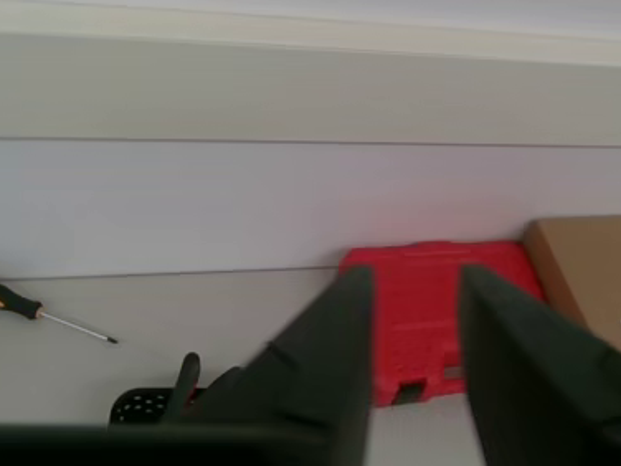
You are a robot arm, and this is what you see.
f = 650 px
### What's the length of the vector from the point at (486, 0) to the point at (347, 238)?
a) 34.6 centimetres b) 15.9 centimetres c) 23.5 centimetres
a

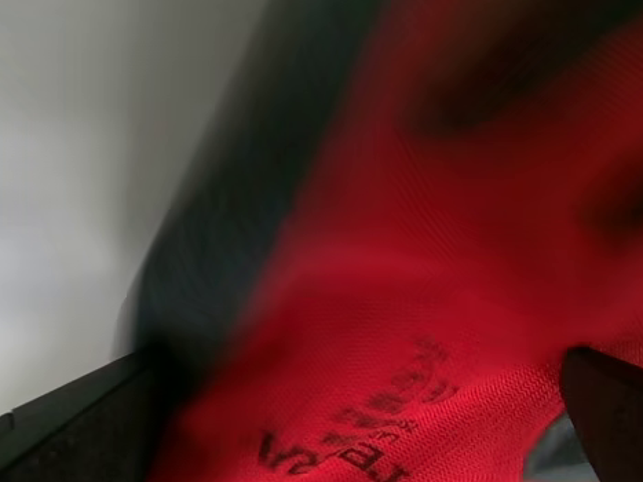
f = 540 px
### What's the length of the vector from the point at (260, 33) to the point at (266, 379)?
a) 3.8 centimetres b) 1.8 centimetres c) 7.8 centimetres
c

